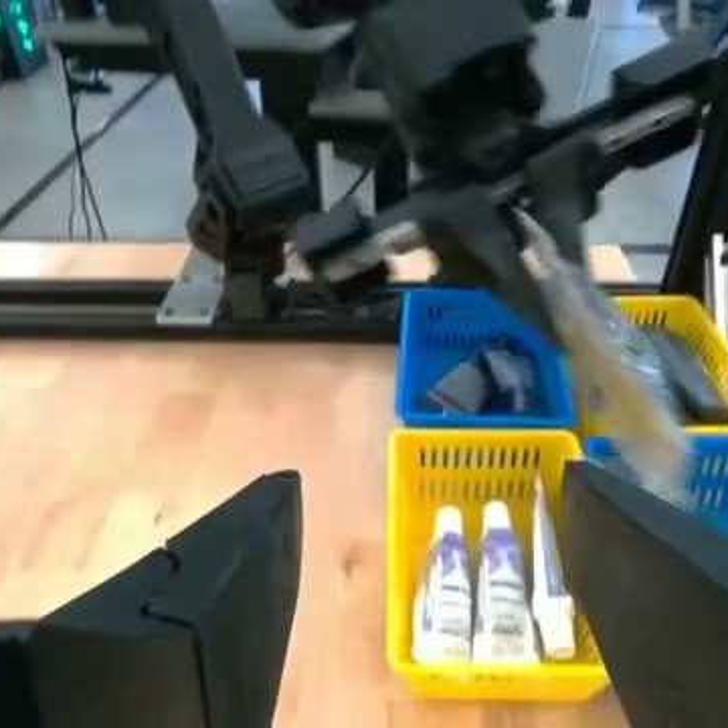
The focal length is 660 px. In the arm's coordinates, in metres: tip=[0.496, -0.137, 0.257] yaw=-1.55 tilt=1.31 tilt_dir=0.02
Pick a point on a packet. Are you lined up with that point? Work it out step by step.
Packet: at (603, 375)
Spot straight below the gripper: below the picture
Error right in the picture ≈ 0.076 m
Error up in the picture ≈ 0.118 m
Picture right, in the arm's axes = (cos(yaw), sin(yaw)) = (cos(-1.55), sin(-1.55)) = (0.021, -1.000)
Picture up, in the arm's axes = (-sin(yaw), cos(yaw)) = (1.000, 0.021)
Move = error right * picture right + error up * picture up = 0.076 * (0.021, -1.000) + 0.118 * (1.000, 0.021) = (0.120, -0.074) m
Goal = tip + move = (0.496, -0.137) + (0.120, -0.074) = (0.616, -0.211) m
Length of the move = sqrt(0.120^2 + (-0.074)^2) = 0.141 m
Lined up (within 0.02 m)? 0.141 >= 0.02, so no
